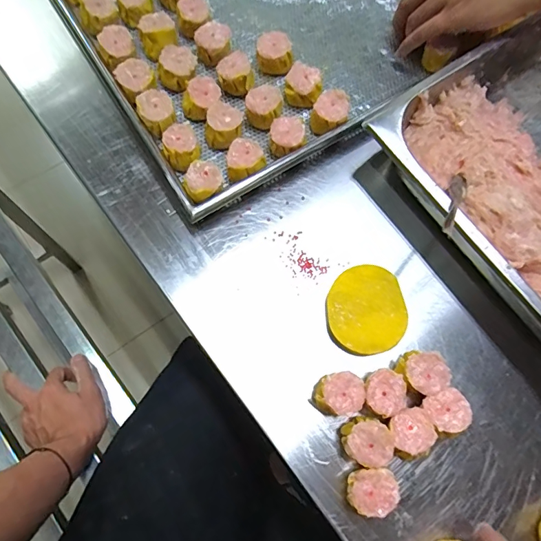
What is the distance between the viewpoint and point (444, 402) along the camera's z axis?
364mm

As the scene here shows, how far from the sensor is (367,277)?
411 millimetres

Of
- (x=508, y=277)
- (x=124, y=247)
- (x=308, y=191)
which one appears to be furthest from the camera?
(x=124, y=247)

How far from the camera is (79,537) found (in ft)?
1.373

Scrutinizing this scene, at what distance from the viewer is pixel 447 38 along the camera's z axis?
0.468 metres

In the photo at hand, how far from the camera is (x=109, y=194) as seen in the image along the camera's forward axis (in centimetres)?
43.2

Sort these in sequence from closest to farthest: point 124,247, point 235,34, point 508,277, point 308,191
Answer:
point 508,277 < point 308,191 < point 235,34 < point 124,247

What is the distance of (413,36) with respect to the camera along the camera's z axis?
1.492 ft

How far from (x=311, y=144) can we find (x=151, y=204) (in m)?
0.171

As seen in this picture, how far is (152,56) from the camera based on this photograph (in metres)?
0.472

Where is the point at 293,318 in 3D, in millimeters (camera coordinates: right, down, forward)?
(22, 46, 414)

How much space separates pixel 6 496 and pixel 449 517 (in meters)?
0.374

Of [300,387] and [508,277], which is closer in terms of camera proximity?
[508,277]

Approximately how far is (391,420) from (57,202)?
1328 mm

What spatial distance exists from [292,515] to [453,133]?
492mm

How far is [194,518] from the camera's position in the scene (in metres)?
0.441

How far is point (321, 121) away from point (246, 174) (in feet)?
0.313

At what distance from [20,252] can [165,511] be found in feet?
1.381

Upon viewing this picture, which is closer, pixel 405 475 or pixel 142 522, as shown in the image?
pixel 405 475

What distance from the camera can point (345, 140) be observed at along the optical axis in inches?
18.31

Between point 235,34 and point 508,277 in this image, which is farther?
point 235,34

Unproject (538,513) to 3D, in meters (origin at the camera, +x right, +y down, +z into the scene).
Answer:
(0.227, 0.206, 0.367)

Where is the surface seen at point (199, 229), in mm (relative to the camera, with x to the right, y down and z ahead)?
(-70, -41, 432)
